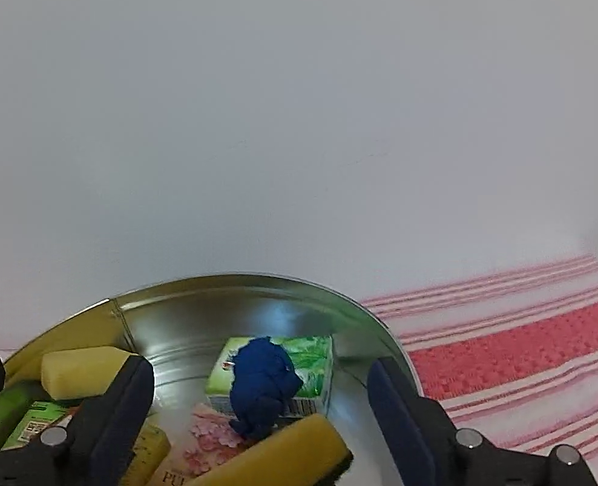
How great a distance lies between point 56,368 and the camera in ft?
0.702

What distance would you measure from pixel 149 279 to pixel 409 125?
30.9 cm

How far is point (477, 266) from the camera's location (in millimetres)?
383

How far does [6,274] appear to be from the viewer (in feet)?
1.231

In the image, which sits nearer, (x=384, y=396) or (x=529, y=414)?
(x=384, y=396)

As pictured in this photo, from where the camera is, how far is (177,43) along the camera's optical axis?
284 mm

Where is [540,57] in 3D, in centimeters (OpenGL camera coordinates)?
(25.1, 19.2, -28.7)

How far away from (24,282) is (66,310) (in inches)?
2.83

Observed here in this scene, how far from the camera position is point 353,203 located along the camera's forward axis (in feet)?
1.155

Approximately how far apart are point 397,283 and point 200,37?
0.311 m

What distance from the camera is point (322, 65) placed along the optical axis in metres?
0.299

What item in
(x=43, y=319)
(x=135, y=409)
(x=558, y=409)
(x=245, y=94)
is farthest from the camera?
(x=43, y=319)

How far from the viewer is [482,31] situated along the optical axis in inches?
11.07

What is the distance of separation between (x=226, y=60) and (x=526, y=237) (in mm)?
361

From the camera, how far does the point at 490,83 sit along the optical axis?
30.3 cm

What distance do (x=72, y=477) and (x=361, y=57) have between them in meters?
0.338

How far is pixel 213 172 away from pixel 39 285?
0.274m

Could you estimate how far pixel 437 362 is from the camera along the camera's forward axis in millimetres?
295

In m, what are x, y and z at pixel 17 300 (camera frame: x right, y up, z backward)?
(-0.377, -0.072, -0.390)

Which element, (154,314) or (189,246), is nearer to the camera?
(154,314)

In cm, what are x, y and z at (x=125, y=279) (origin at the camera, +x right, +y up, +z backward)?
(-19.2, -3.8, -37.9)

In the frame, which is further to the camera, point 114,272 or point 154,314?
point 114,272

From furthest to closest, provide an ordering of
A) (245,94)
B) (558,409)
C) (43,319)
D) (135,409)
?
(43,319) → (245,94) → (558,409) → (135,409)
